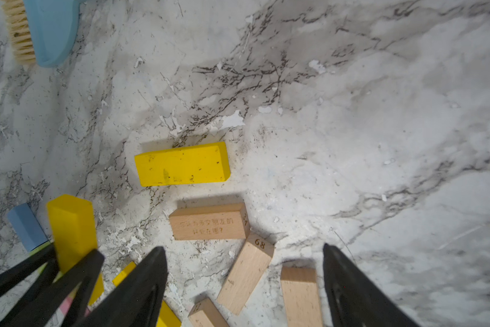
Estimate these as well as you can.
Operator: Give the straight-line distance between the blue bar at pixel (27, 226) and the tool tip. Report lengths in centimetres.
Robot: 35.5 cm
